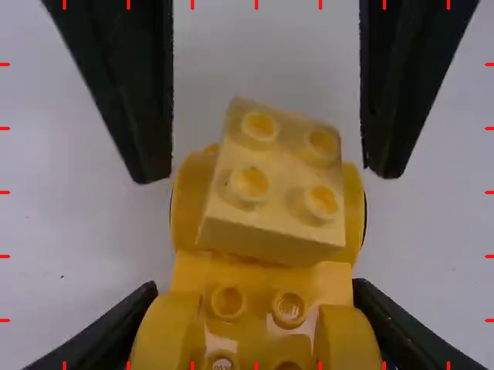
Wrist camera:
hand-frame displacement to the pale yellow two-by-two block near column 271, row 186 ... right 0.1 inches, up 1.7 inches, back 0.3 inches
